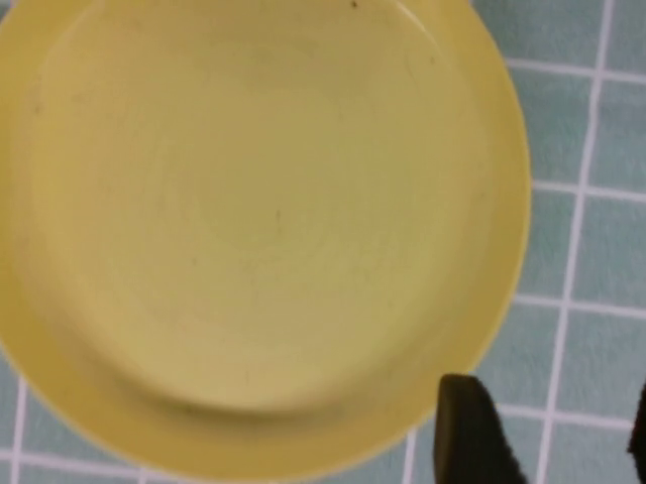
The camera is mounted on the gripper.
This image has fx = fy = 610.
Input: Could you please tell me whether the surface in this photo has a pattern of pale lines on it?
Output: Yes, it does.
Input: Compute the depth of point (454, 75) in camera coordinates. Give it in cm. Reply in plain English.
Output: Measured from the camera, point (454, 75) is 23.1 centimetres away.
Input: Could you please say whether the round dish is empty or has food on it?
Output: The dish is empty, apart from a few small dark specks.
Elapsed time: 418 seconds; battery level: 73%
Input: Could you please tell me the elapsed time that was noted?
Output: 418 seconds
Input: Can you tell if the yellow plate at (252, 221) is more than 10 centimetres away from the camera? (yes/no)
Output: yes
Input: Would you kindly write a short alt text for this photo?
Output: A yellow plate on a green surface with a pale grid, with dark gripper tips at the edge.
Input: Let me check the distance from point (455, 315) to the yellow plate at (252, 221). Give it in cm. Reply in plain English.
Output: Straight-line distance, point (455, 315) to the yellow plate at (252, 221): 8.5 centimetres.
